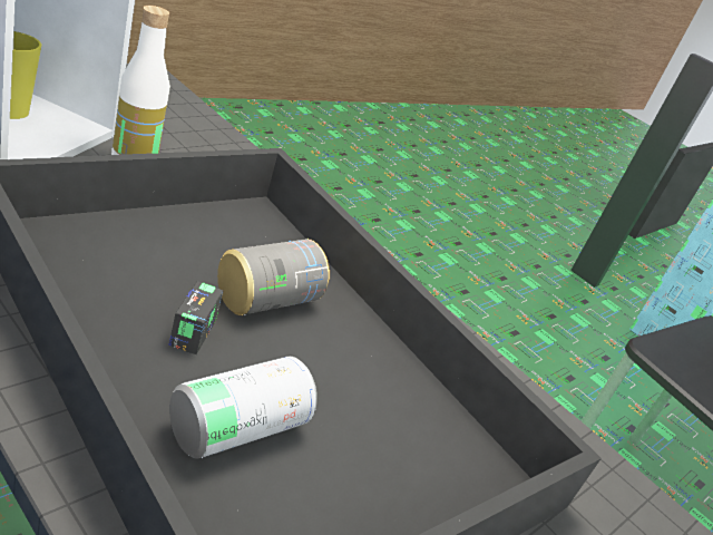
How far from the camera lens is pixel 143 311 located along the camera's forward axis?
0.795m

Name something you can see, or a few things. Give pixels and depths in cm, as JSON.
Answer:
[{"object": "bottle", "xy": [144, 90], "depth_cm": 92.4}, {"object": "box", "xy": [195, 318], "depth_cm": 74.3}, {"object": "can", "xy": [272, 275], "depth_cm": 81.0}]

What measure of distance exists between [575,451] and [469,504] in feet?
0.374

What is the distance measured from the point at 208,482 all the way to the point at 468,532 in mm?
224

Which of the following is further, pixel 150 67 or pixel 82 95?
pixel 82 95

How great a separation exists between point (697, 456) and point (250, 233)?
177.0 centimetres

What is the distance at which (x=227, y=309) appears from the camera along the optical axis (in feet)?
2.757

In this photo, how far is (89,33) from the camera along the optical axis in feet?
3.357

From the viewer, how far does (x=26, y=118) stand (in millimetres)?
1036

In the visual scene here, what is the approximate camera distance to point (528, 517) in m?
0.682

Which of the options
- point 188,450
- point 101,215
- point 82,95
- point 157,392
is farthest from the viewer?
point 82,95

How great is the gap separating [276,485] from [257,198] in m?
0.503

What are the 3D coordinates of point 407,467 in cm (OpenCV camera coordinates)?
(5.0, 19.5, 72.4)

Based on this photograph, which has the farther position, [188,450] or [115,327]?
[115,327]

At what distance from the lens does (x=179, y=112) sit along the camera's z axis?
122.7 centimetres

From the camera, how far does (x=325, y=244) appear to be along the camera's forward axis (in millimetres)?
980

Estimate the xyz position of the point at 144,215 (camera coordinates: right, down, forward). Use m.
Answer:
(-0.270, -0.066, 0.944)

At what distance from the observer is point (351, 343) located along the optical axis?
856mm
